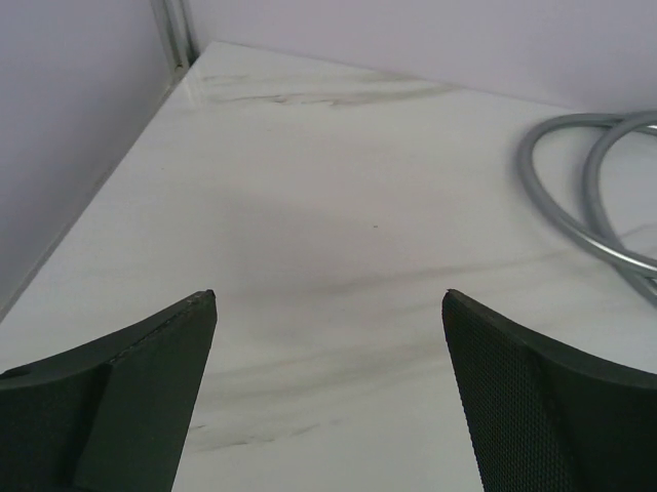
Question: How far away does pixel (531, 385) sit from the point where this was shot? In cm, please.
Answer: Approx. 7.8 cm

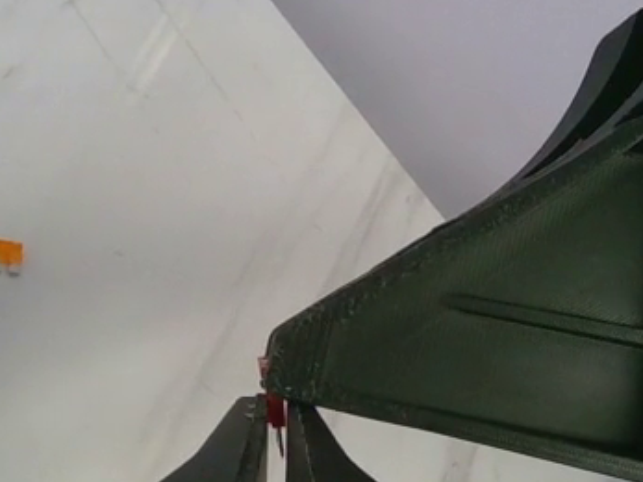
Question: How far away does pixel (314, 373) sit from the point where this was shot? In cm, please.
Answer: Approx. 12.8 cm

